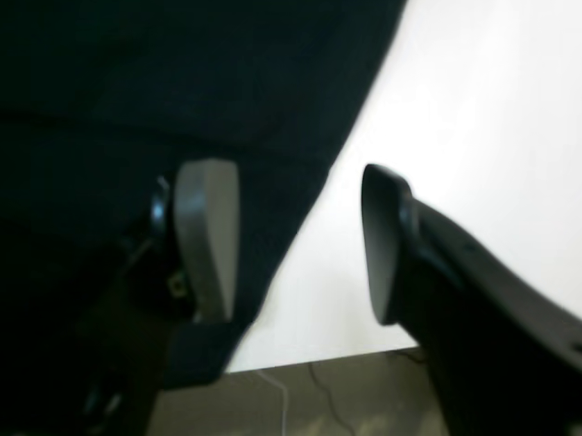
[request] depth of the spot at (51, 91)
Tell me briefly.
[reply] The spot at (51, 91) is at a depth of 6 in.
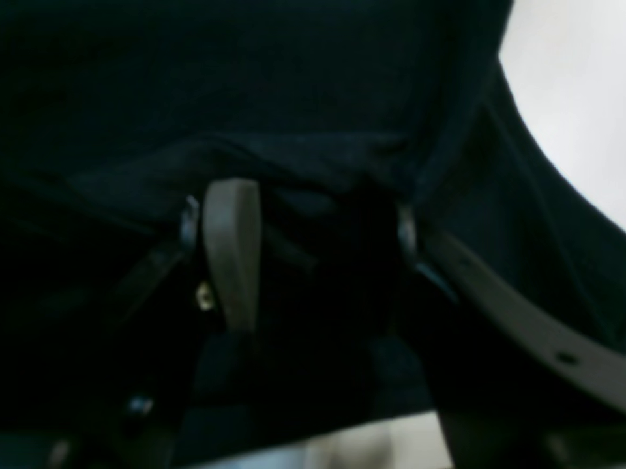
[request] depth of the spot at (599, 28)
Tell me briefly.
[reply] The spot at (599, 28) is at a depth of 5 in.
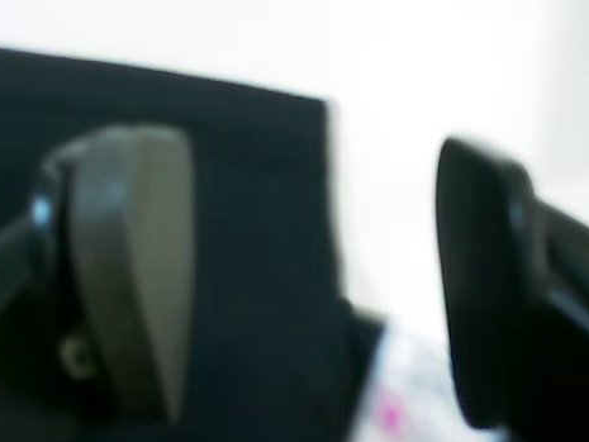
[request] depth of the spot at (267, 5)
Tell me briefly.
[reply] The spot at (267, 5) is at a depth of 8 in.
